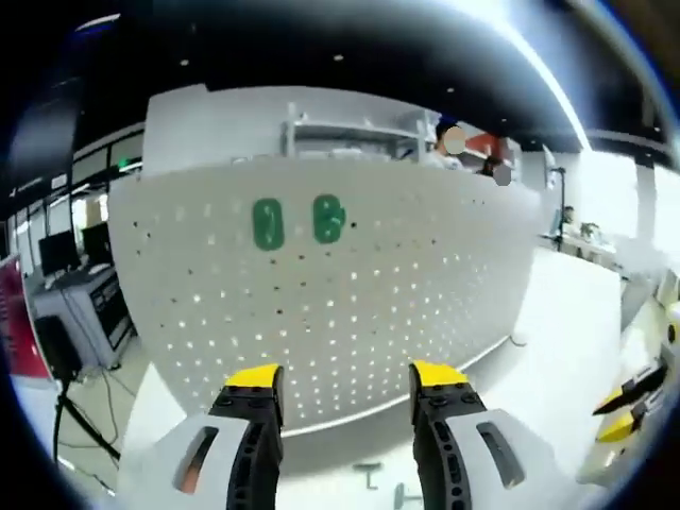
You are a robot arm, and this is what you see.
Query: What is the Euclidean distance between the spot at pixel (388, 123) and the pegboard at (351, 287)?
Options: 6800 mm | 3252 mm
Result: 3252 mm
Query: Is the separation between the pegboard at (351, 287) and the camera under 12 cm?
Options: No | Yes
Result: No
